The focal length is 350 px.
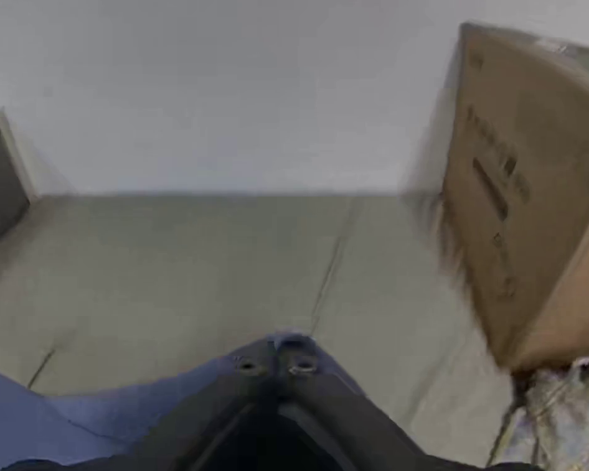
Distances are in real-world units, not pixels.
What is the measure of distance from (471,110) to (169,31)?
0.793 metres

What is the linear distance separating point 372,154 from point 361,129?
0.268ft

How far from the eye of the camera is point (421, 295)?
28.54 inches

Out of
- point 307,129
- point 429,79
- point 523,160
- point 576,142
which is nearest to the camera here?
point 576,142

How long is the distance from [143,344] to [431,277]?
632 mm

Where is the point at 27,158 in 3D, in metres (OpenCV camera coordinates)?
(-1.025, -0.271, 1.076)

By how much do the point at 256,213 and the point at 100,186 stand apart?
607 mm

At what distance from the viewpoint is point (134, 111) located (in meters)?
0.937

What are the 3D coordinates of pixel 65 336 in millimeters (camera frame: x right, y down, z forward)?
(-505, 239, 664)

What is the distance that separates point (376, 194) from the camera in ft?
3.354

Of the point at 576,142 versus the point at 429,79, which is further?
the point at 429,79

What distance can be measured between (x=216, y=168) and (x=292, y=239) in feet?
1.127

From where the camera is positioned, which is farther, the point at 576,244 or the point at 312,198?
the point at 312,198

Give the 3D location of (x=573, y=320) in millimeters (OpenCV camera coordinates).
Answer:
(463, 154, 464)

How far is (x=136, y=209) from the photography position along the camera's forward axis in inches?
40.99

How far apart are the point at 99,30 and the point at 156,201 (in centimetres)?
56.0

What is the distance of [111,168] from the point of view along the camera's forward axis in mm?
1071

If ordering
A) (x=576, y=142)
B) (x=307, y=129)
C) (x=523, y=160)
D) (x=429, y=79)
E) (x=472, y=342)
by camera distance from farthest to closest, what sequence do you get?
(x=307, y=129)
(x=429, y=79)
(x=472, y=342)
(x=523, y=160)
(x=576, y=142)

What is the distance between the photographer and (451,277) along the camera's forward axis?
0.756 m

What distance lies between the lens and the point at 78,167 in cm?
108.3

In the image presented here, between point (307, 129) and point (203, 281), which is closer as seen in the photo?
point (203, 281)

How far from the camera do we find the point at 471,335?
24.93 inches

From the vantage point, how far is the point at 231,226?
3.108 feet
